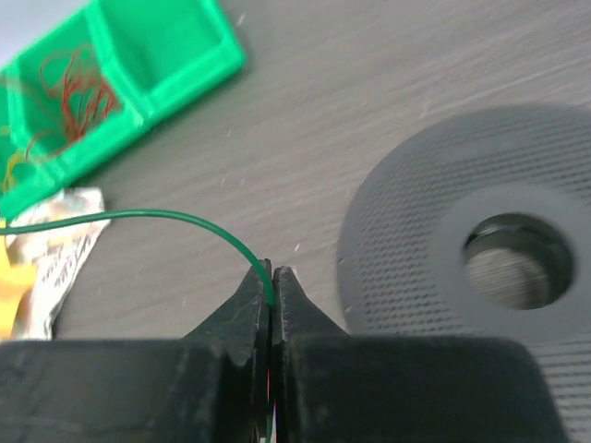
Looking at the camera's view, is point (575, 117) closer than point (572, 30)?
Yes

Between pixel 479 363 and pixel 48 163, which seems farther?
pixel 48 163

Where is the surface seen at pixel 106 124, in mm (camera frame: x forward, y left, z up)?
(411, 198, 102)

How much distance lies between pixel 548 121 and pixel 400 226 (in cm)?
10.6

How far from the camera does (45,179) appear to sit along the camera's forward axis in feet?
1.376

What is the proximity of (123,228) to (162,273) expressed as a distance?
0.260ft

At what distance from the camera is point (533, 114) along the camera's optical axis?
24.4 centimetres

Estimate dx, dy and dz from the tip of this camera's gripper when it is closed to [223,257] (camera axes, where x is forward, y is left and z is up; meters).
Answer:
(0.209, 0.056, -0.012)

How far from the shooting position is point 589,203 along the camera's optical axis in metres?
0.217

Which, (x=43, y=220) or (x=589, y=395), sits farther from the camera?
(x=43, y=220)

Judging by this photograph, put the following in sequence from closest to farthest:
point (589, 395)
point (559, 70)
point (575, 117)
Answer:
point (589, 395), point (575, 117), point (559, 70)

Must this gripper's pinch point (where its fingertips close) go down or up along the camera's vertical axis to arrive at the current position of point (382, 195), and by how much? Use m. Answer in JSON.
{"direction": "up", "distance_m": 0.037}

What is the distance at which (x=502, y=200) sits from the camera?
233 millimetres

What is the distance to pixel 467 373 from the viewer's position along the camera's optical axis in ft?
0.110

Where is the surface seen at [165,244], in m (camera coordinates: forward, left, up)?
(0.385, 0.127, -0.022)

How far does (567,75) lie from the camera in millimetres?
319

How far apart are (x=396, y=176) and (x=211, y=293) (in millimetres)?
189

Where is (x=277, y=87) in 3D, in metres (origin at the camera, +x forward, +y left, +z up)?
(0.415, 0.019, 0.139)

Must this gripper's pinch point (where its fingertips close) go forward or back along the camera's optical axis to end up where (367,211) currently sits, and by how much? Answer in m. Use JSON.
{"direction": "forward", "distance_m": 0.107}

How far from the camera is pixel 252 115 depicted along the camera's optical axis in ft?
1.349

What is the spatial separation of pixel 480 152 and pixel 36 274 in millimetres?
438

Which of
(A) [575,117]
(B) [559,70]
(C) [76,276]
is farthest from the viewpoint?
(C) [76,276]

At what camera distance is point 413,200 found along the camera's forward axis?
25.0 centimetres

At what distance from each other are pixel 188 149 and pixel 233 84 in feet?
0.291

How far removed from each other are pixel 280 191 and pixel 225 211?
5.6 cm

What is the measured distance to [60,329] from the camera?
387 millimetres

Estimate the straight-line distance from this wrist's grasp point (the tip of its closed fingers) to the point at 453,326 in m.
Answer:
0.120
